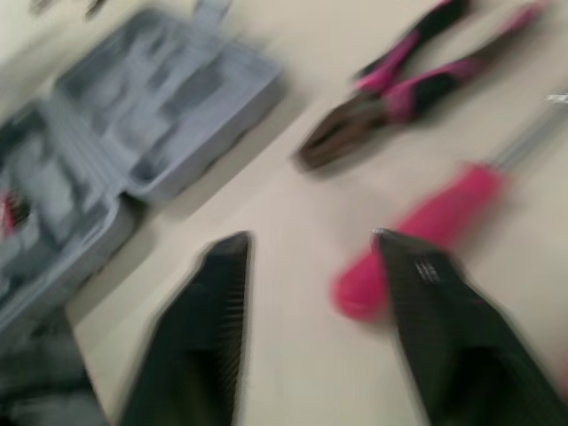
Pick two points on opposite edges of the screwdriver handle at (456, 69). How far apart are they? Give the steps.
True size ≈ 9.3 cm
Edges: (387, 113), (533, 22)
Apparent size = √((533 - 387)² + (113 - 22)²) = 172 px
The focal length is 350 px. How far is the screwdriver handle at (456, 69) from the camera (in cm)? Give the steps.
Distance = focal length · true size / apparent size = 350 · 9.3 / 172 = 18.9 cm
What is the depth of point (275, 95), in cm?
22.2
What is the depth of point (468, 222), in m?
0.15
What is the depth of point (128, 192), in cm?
21.6
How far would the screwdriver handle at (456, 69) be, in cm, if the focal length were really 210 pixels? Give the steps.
Distance = focal length · true size / apparent size = 210 · 9.3 / 172 = 11.4 cm
